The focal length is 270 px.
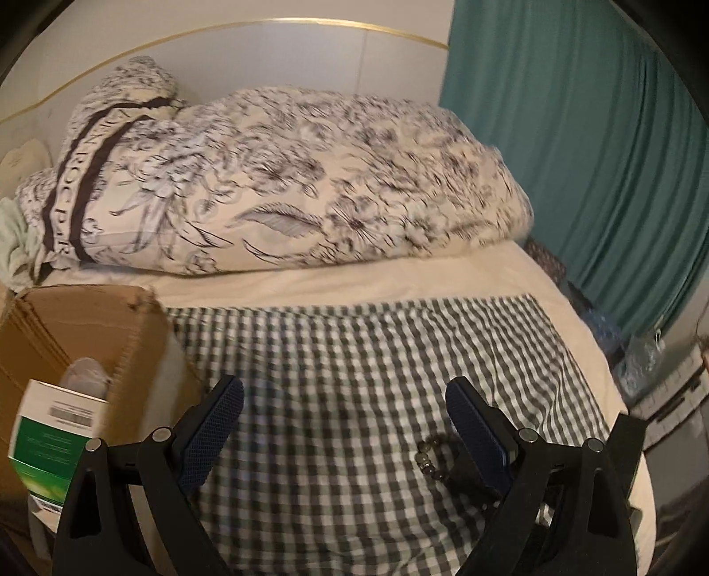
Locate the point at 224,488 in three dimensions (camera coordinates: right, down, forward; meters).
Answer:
(-0.110, 0.170, 0.193)

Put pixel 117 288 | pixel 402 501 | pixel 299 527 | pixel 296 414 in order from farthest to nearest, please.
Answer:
pixel 296 414, pixel 402 501, pixel 299 527, pixel 117 288

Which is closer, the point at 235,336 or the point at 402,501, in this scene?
the point at 402,501

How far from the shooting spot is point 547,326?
35.7 centimetres

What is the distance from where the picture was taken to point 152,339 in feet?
0.492

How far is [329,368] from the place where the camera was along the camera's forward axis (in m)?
0.306

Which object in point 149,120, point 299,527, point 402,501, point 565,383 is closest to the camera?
point 299,527

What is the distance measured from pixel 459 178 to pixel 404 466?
20.00 inches

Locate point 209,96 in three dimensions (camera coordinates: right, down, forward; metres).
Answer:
(-0.525, -0.812, 0.741)

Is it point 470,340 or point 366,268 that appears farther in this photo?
point 366,268

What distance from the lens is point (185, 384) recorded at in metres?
0.194

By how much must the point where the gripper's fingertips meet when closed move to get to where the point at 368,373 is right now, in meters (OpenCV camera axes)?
(0.028, 0.045, 0.177)

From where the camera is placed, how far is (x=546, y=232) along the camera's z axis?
1.413 meters

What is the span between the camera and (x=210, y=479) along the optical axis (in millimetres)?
196

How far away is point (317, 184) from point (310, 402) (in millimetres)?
307

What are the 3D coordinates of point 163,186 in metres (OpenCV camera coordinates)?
(-0.261, -0.171, 0.307)

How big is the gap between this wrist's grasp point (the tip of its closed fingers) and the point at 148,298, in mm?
140

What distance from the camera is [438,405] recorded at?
0.923ft

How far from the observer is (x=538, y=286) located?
0.462 metres

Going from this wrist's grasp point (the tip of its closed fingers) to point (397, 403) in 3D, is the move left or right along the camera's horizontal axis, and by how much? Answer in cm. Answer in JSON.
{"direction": "right", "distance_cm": 5.9}

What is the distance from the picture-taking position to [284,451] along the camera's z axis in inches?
9.09

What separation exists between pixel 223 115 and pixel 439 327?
53.9 centimetres

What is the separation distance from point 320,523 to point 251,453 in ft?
0.308

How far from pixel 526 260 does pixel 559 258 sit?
156.4 cm

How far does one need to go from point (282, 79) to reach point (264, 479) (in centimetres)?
115.5

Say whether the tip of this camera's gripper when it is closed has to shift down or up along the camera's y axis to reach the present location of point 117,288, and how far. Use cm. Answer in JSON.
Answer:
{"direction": "up", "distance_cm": 4.7}
